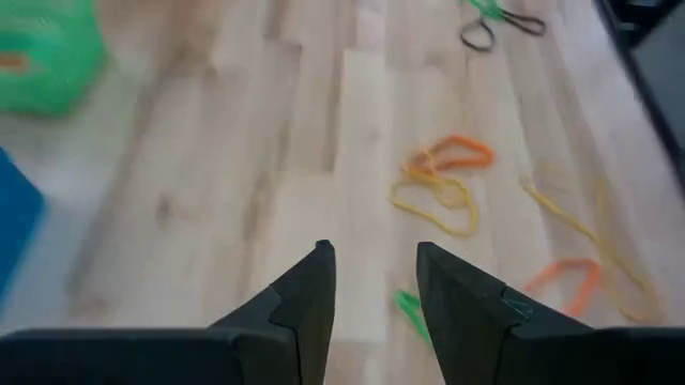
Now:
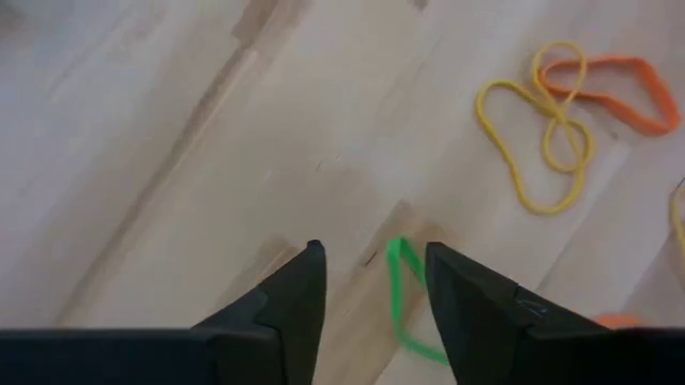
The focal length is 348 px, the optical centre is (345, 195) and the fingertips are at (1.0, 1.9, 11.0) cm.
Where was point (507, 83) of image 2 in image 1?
[399, 182]
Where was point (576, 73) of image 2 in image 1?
[428, 158]
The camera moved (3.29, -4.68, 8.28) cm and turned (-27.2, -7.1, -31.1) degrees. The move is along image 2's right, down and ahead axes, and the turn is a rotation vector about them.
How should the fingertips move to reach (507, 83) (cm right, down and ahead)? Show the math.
Same point in image 1: (399, 182)
Lens distortion: small
Corrected for the turn = (399, 182) rotated by (27.2, 7.1, 31.1) degrees = (500, 56)
Parallax in y = 56 − 83 = -27 px
Pixels from centre = 56 − 195 = -139 px
Depth = (focal length × move down − pixels from centre × move ahead) ÷ parallax = (348 × (-4.68) − (-139) × 8.28) ÷ (-27) = (-1628.64 − (-1150.92)) ÷ (-27) = -477.72 ÷ (-27) = 17.7 cm
Right of the camera = (x − centre x) × depth ÷ focal length = (507 − 345) × 17.7 ÷ 348 = 8.2 cm
Down from the camera = (y − centre y) × depth ÷ focal length = (83 − 195) × 17.7 ÷ 348 = -5.7 cm
From the fingertips = (right, down, depth) − fingertips = (8.2, -5.7, 17.7) − (1.0, 1.9, 11.0) = (7.2, -7.6, 6.7) cm
If I closed now, would that point be between the fingertips? no
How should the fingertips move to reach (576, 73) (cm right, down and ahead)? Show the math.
Same point in image 1: (428, 158)
Lens distortion: small, but the point shifts too little to triangulate reliably
Depth ≈ 17.6 cm
Right of the camera ≈ 11.8 cm
Down from the camera ≈ -6.3 cm
From the fingertips = (right, down, depth) − fingertips = (11.8, -6.3, 17.6) − (1.0, 1.9, 11.0) = (10.8, -8.2, 6.6) cm
If I closed now, would that point be between the fingertips? no
